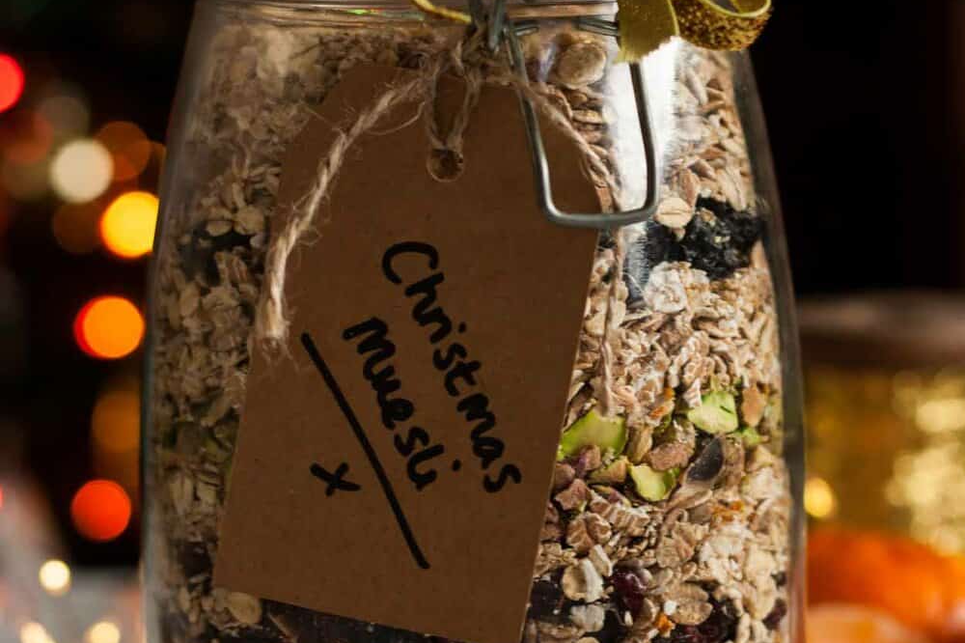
1. The twine string at (440, 160): more than 30 cm from the lens or not?
(1) Yes (2) No
(1)
2. The glass jar at (641, 567) is how far from the camera?
(1) 55.8 cm (2) 34.3 cm (3) 13.0 cm (4) 21.1 cm
(1)
3. Please determine how far apart the glass jar at (641, 567) and the twine string at (440, 160) are.
(1) 2.0 cm (2) 7.9 cm (3) 5.0 cm (4) 3.1 cm
(2)
4. What's the z-distance of the point at (566, 318) from the camera?
(1) 20.4 cm (2) 54.3 cm (3) 33.3 cm
(2)
5. How far does the camera sit from the point at (589, 480)?
(1) 55.1 cm (2) 92.5 cm
(1)
6. Give the 3D distance separating the point at (566, 318) and the point at (466, 356). Answer in cm.
1.9 cm.
7. depth of the point at (753, 590)
(1) 29.0 cm (2) 116.4 cm (3) 58.1 cm (4) 233.3 cm
(3)
8. From where this photo was taken, how far away is the point at (466, 356)?
(1) 30.5 cm (2) 54.8 cm (3) 98.5 cm
(2)
